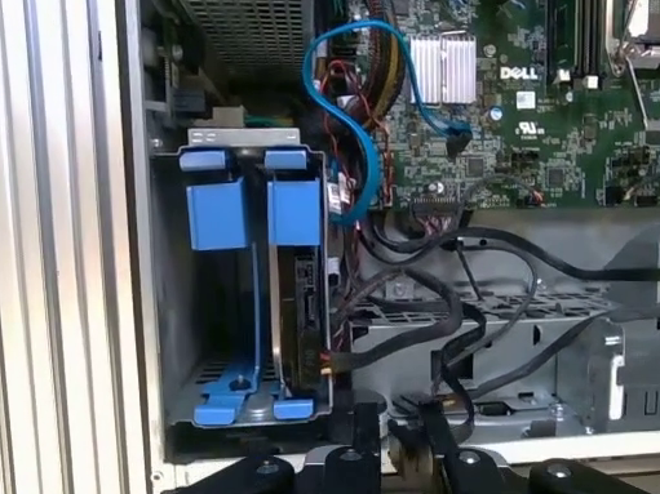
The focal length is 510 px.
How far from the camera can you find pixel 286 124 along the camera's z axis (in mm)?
282

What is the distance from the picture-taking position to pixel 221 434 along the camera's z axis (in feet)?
0.699

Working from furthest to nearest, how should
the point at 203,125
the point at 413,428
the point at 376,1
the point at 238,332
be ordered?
the point at 238,332 → the point at 376,1 → the point at 203,125 → the point at 413,428

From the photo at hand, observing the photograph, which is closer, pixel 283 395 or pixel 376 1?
pixel 283 395

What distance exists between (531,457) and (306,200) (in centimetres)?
14.4

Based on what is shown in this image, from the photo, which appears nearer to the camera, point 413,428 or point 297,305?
point 413,428

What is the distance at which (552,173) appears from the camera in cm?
35.6

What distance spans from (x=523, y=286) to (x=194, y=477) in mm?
265

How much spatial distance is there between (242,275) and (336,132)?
0.393 feet

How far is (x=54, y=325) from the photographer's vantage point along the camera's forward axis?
1.175 feet

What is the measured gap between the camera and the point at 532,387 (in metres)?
0.277

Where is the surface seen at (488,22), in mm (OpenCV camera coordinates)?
(108, -153, 347)

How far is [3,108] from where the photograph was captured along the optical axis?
350 mm

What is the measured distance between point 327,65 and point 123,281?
201 mm

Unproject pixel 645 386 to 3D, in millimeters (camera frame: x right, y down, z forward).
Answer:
(181, 80, 281)

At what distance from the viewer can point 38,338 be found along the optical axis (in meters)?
0.358

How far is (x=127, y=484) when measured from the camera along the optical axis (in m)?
0.363

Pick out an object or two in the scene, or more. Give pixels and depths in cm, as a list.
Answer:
- power-supply box (229, 4): 21.1 cm
- case wall (144, 209): 19.8 cm
- disk (302, 301): 21.8 cm
